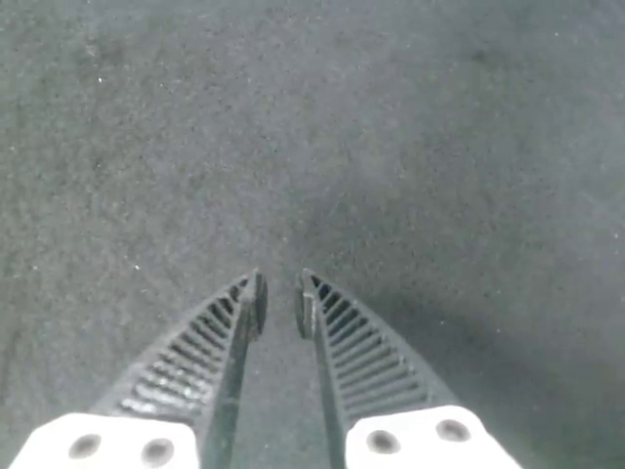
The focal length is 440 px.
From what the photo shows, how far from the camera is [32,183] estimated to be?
6.84 inches

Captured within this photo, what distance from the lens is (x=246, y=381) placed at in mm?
155

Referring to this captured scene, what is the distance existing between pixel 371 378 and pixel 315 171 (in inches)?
3.75

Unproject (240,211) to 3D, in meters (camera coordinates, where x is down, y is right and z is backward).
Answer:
(-0.007, -0.025, -0.167)

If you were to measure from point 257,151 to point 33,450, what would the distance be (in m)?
0.12

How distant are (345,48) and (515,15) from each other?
7.0 centimetres

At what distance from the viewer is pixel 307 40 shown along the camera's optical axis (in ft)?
0.59

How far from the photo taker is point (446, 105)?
17.3 cm

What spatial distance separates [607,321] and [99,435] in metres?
0.16

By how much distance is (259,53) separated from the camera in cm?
18.0

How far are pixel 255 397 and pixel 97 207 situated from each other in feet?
0.30

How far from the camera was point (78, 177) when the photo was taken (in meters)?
0.17

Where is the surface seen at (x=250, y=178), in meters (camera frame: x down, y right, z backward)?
(-0.019, -0.022, -0.170)

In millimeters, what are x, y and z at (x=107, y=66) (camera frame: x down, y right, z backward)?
(-66, -81, -182)

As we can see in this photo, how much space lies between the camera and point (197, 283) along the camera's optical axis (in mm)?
163

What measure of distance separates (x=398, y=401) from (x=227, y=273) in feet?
0.30

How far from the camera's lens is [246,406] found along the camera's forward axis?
15.4 cm

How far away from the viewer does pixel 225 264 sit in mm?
164
